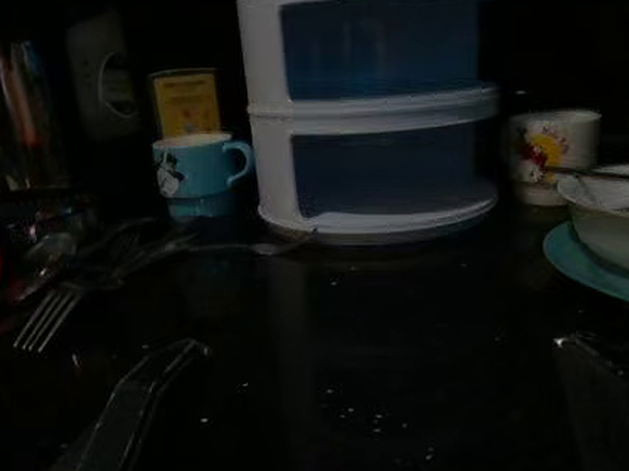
I'd like to know the distance between the point at (478,203) and the point at (289,43).
(A) 21.2 centimeters (B) 11.1 centimeters
A
In this picture, how far from the camera is the point at (329,356)?
(A) 15.6 centimeters (B) 22.8 centimeters (C) 10.7 centimeters (D) 33.4 centimeters
D
Is the point at (478,203) more distant from the camera than 30 centimeters?
(A) Yes (B) No
A
